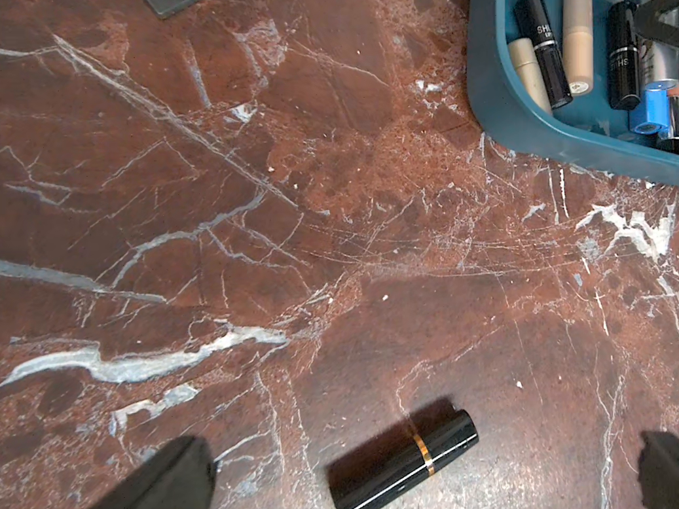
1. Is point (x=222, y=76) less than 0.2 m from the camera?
No.
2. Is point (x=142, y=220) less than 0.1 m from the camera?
No.
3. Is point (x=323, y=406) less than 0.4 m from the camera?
Yes.
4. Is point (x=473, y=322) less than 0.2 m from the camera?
No.
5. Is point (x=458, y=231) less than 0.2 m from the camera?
No.
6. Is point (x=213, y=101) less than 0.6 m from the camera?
Yes.
